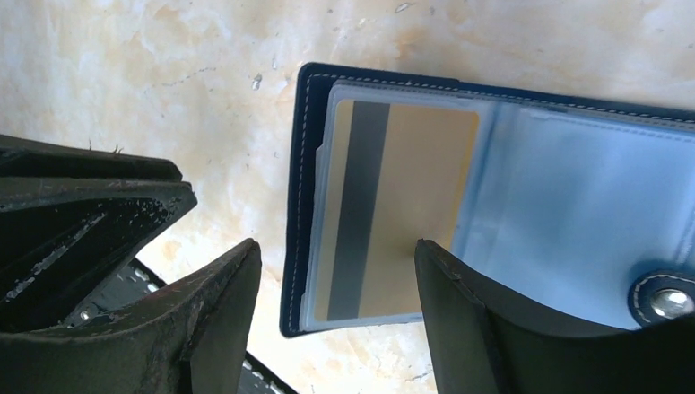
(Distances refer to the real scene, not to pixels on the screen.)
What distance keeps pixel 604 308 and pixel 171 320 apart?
0.451ft

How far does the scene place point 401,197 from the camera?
0.461 feet

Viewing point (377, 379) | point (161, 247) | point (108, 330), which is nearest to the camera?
point (108, 330)

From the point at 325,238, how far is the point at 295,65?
0.10m

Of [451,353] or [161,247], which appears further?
[161,247]

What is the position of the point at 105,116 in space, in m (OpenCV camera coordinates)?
(-0.176, -0.059, 0.279)

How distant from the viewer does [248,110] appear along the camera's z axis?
0.21 metres

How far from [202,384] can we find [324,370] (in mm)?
148

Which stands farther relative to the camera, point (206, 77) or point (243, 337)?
point (206, 77)

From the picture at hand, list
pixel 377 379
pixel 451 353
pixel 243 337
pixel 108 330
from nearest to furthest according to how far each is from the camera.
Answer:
1. pixel 108 330
2. pixel 451 353
3. pixel 243 337
4. pixel 377 379

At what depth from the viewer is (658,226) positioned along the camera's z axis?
0.12 m

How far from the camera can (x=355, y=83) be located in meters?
0.12

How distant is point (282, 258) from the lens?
0.726 feet

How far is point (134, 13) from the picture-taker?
0.792 feet

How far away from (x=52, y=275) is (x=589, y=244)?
7.27 inches

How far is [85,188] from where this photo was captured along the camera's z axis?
12.6cm

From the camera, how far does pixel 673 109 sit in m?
0.12

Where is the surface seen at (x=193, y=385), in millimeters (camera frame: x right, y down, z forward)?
(-33, 40, 83)

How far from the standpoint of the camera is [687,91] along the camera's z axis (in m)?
0.12

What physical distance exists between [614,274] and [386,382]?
0.407 feet

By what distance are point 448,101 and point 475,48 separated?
0.03 meters

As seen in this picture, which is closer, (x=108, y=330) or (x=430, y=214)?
(x=108, y=330)

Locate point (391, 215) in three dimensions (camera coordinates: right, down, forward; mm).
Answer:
(16, 7, 142)
